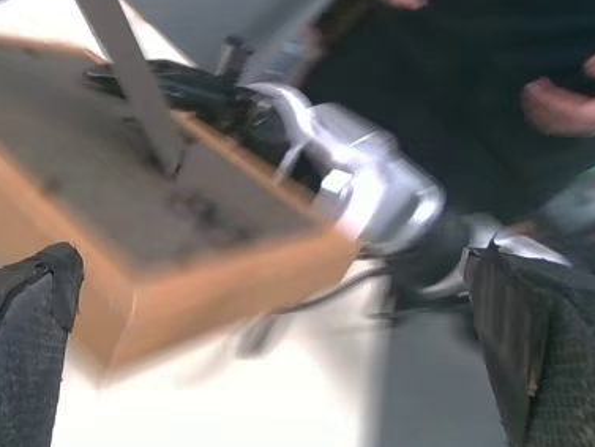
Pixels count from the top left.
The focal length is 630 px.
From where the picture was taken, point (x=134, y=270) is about 14.6 centimetres away.
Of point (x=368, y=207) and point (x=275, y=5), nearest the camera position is point (x=368, y=207).
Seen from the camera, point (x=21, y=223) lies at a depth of 15.0 centimetres.
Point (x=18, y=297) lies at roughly 7.3 centimetres from the camera.
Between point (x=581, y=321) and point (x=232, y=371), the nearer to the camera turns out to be point (x=581, y=321).
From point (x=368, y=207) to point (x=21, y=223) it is 21.4 centimetres.
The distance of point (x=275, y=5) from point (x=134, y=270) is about 87.0 centimetres.
